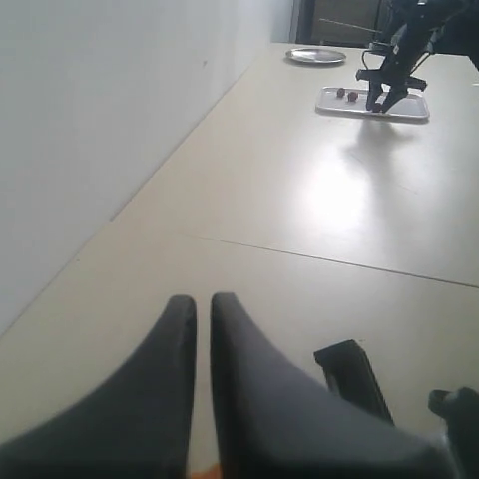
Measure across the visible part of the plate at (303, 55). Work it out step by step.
Real span ≈ 18.3 cm
Opposite edges: (286, 56), (345, 56)
Apparent span = 345 - 286 = 59 px
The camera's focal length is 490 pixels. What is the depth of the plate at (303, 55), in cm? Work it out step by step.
Depth = focal length × real span / apparent span = 490 × 18.3 / 59 = 152.0 cm
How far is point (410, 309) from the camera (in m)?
0.56
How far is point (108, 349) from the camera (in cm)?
50.2
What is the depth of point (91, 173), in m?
0.62
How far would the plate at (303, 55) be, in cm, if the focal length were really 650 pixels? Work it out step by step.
Depth = focal length × real span / apparent span = 650 × 18.3 / 59 = 201.6 cm
